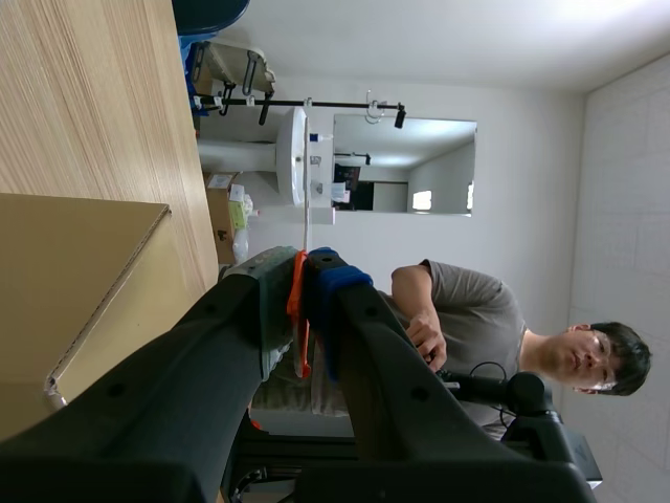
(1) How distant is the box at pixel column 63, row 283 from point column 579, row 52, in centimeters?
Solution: 236.8 centimeters
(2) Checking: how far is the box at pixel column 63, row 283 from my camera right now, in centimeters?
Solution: 14.1 centimeters
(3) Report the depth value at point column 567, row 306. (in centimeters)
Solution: 257.6 centimeters
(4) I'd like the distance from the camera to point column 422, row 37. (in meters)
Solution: 1.866 meters
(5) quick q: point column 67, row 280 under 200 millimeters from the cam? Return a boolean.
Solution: True
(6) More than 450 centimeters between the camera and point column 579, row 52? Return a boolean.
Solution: False
